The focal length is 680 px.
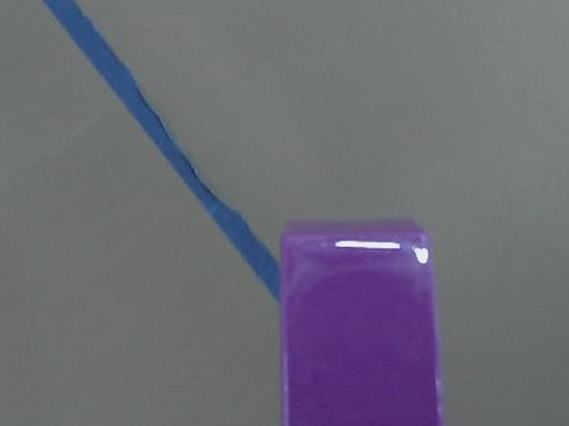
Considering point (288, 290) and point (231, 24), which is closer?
point (288, 290)

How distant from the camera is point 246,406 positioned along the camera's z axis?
278mm

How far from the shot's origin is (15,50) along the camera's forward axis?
26.1 cm

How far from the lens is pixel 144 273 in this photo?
270mm

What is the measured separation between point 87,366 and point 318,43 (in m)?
0.159

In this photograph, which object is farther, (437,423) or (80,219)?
(80,219)

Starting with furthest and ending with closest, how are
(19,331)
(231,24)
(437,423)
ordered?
(231,24) → (19,331) → (437,423)

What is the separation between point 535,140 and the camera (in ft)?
1.025

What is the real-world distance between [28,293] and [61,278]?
0.48 inches

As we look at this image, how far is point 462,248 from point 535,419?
83 millimetres

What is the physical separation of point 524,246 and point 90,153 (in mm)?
193

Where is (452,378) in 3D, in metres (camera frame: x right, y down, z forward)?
(0.073, 0.071, 0.298)

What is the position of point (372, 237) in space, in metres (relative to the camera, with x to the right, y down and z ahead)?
(0.018, 0.005, 0.137)

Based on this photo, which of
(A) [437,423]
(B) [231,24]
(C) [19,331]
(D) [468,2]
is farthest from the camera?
(D) [468,2]

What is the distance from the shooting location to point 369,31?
0.969 ft

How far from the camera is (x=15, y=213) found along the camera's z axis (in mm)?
259

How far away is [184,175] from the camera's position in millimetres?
275

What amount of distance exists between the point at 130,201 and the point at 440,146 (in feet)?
0.445

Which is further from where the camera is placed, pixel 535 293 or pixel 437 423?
pixel 535 293

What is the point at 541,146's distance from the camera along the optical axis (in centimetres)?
31.3

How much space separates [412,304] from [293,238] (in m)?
0.027

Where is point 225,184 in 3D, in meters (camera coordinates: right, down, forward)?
(-0.024, -0.012, 0.278)

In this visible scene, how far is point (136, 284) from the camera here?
0.882ft
